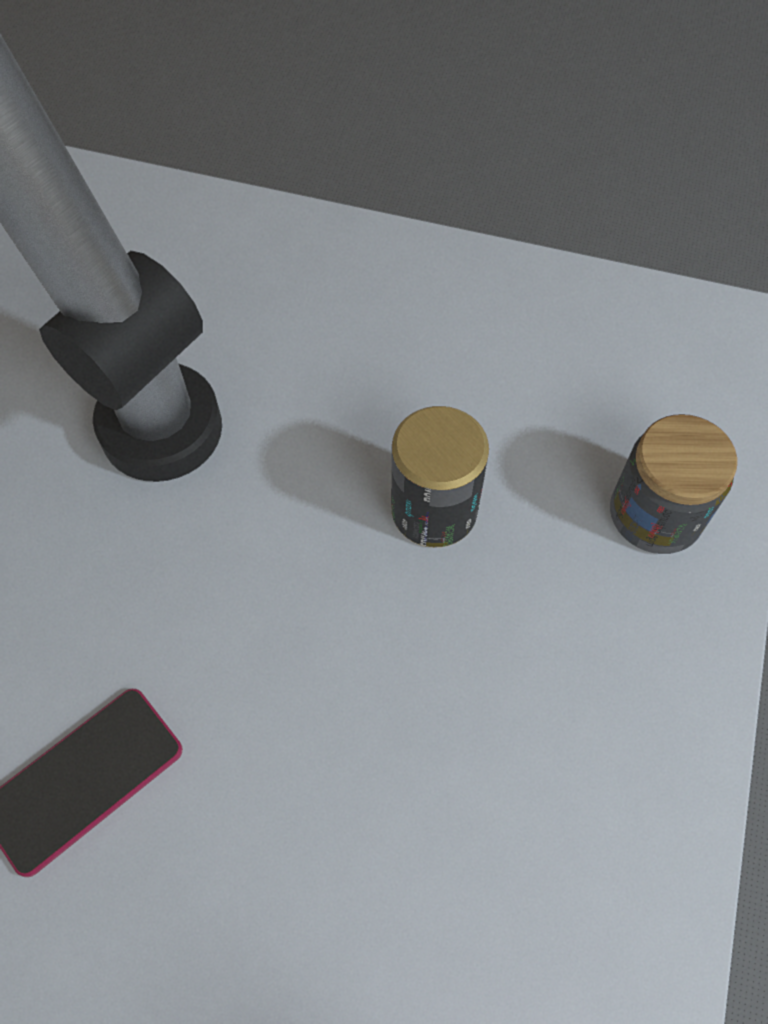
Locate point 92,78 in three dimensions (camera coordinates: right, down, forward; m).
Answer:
(-0.687, -1.021, 2.260)

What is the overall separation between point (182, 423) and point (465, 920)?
1.483 ft

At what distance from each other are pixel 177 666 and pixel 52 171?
0.373m

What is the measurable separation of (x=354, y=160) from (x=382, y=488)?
1.510 metres

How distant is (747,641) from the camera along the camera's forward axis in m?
0.767

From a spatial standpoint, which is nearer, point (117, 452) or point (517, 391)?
point (117, 452)

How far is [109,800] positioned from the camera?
27.72 inches

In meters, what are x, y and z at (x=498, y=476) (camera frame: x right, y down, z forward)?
(0.100, -0.031, 0.837)

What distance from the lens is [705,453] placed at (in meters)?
0.730

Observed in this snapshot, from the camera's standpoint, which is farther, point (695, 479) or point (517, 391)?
point (517, 391)

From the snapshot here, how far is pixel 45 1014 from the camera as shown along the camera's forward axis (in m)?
0.648

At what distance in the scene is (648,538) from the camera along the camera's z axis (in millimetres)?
779

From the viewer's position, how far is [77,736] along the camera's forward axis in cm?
72.6

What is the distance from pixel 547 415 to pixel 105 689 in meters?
0.445

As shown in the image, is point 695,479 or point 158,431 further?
point 158,431

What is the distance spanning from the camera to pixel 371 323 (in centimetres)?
91.4

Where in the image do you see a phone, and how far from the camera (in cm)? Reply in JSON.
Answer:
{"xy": [83, 780], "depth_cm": 71.1}

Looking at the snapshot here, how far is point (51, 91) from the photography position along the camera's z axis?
2.240 m

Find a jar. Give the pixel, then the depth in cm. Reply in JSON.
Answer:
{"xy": [673, 483], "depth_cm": 71.8}
